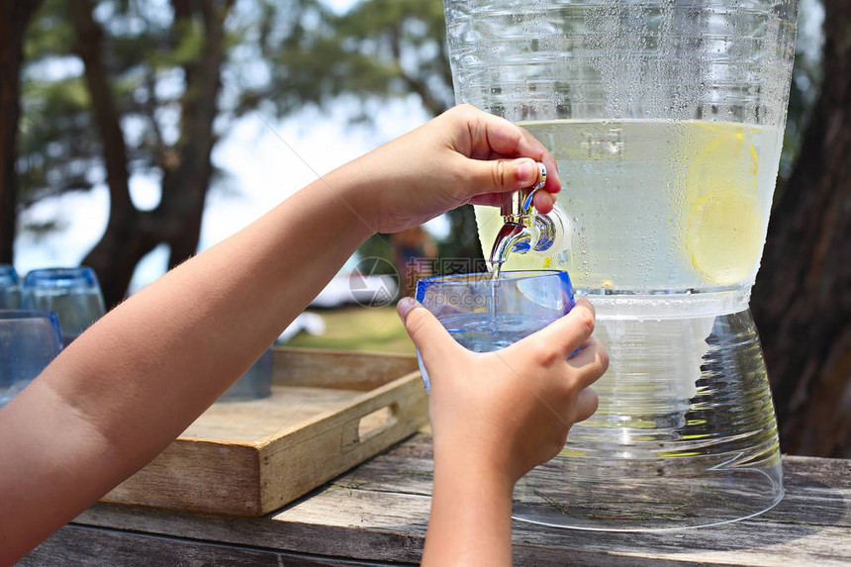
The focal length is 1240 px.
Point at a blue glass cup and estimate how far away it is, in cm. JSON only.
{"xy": [496, 306], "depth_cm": 73.0}
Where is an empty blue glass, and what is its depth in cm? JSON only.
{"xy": [65, 297], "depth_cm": 108.2}
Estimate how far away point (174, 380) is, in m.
0.746
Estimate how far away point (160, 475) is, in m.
0.815
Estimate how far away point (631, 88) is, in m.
0.828
